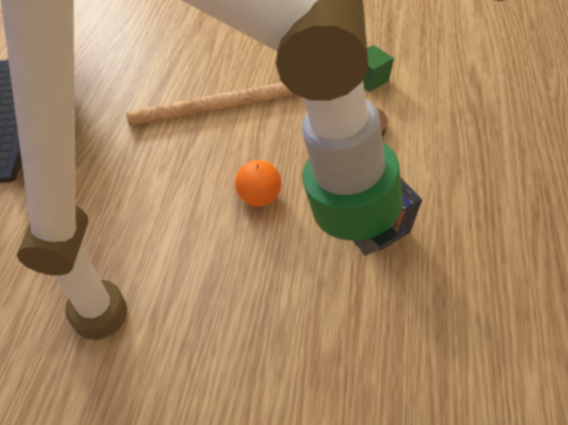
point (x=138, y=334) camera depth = 65.2 centimetres
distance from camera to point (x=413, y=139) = 86.8 centimetres
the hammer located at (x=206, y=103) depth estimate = 88.4 centimetres
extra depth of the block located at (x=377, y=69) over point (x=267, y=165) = 15.8 centimetres
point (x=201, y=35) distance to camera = 103.9 centimetres
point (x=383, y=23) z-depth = 106.7 centimetres
